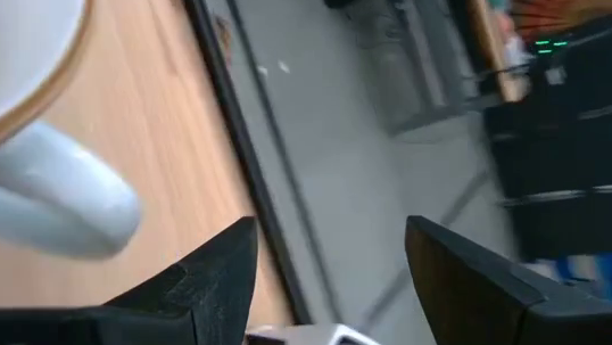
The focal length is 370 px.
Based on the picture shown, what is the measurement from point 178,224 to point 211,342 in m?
0.32

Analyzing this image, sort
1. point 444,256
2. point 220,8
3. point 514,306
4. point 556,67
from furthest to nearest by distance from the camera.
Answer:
point 556,67, point 220,8, point 444,256, point 514,306

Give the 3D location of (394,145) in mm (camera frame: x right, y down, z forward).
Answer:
(641, -200, 2699)

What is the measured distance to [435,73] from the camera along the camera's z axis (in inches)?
96.44

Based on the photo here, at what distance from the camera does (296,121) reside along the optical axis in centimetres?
189.3

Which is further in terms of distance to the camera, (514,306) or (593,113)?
(593,113)

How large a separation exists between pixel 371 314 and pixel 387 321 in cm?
17.9

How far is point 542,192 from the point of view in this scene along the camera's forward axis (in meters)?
3.17

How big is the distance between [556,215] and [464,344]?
12.403ft

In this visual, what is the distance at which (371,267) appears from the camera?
7.118 feet

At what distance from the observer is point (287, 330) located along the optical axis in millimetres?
366

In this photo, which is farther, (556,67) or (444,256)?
(556,67)

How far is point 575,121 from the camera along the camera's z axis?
2836 millimetres

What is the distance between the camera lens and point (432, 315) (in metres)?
0.09

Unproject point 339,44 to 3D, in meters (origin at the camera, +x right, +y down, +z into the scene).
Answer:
(0.216, -0.824, 2.377)

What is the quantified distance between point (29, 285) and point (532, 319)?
31.8cm

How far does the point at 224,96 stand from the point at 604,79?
319.2 centimetres

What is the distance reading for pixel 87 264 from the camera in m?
0.29

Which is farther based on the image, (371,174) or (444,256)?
(371,174)

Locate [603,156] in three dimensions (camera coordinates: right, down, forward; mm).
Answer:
(2278, -123, 2835)

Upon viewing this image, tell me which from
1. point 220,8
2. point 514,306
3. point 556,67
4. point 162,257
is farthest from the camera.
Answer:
point 556,67

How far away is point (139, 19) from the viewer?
37.4 centimetres

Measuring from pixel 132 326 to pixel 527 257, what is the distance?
407.0 centimetres
